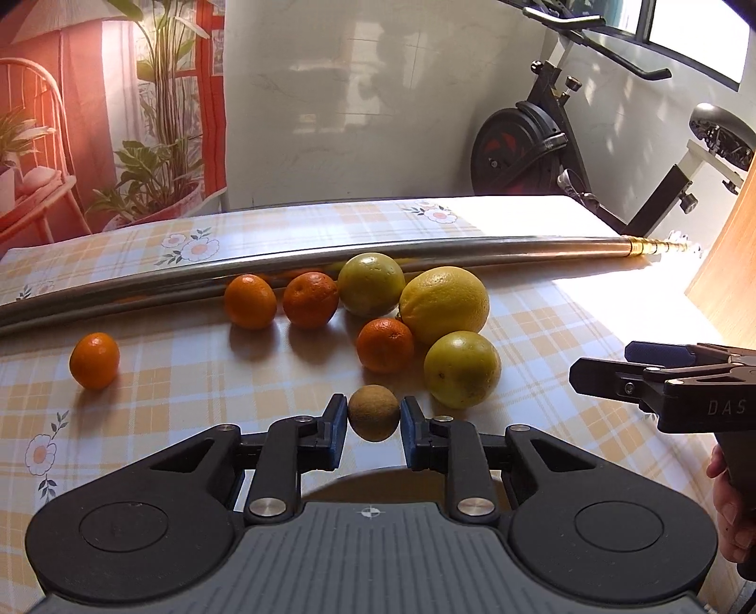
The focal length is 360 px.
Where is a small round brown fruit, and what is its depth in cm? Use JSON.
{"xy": [373, 413], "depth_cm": 13.4}
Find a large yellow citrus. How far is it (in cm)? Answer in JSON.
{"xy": [444, 305], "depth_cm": 22.0}
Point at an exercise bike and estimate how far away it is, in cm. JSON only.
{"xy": [544, 142], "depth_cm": 93.5}
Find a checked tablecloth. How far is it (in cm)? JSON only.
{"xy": [189, 378], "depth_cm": 20.7}
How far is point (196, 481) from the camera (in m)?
0.06
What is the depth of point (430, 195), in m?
1.53
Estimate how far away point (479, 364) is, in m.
0.20
